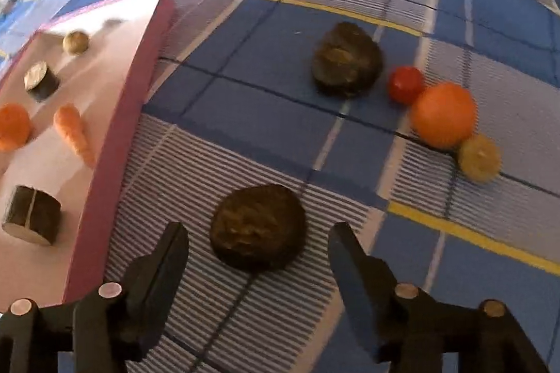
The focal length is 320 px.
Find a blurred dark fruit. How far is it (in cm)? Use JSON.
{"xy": [258, 228], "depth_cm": 12.6}
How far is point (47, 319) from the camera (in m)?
0.062
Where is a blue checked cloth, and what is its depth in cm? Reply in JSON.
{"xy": [497, 222], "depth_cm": 13.3}
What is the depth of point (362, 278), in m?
0.080
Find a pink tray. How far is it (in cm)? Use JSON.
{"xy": [120, 139], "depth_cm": 18.2}
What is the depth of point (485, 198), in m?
0.142
